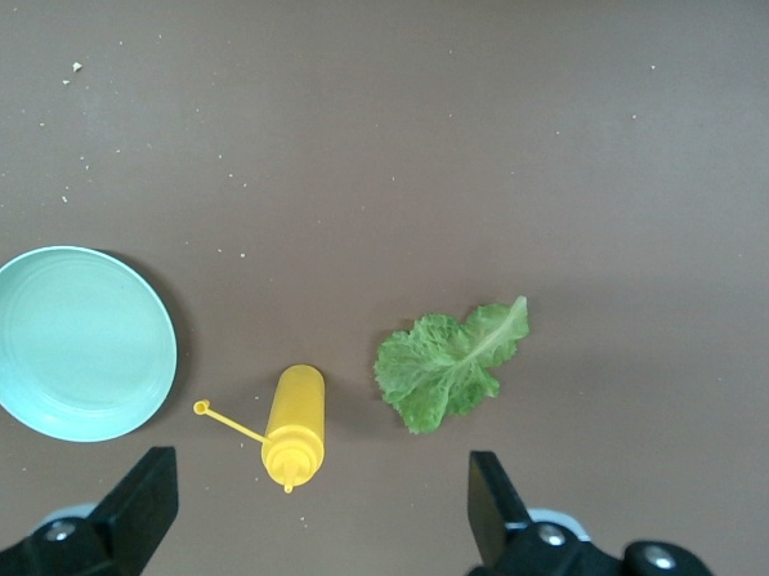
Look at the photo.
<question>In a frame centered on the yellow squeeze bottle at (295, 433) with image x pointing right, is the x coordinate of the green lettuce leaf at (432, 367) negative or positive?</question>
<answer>positive</answer>
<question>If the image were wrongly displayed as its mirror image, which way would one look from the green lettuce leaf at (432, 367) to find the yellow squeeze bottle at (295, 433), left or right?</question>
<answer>right</answer>
